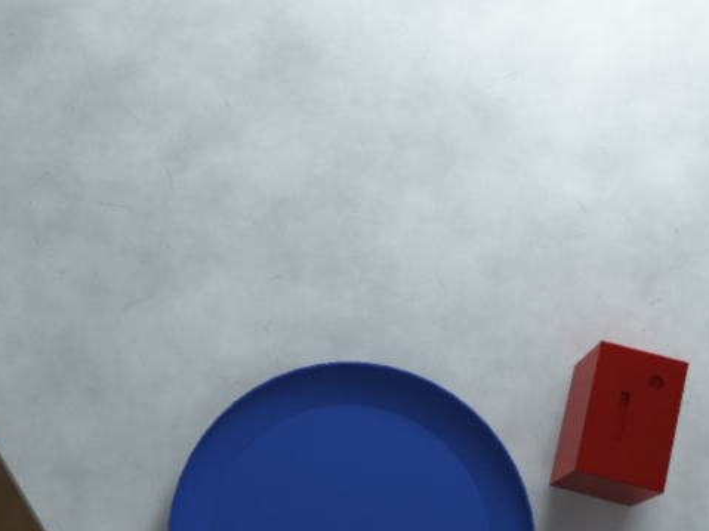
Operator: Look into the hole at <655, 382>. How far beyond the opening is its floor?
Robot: 0.3 centimeters
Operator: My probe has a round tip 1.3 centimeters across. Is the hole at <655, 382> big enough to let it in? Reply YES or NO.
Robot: NO
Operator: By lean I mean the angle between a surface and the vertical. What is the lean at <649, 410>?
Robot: 90 degrees
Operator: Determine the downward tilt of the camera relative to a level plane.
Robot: 73 degrees
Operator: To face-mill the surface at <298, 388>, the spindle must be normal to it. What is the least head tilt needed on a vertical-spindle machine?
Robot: 28 degrees
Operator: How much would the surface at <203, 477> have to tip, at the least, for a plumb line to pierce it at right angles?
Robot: 25 degrees
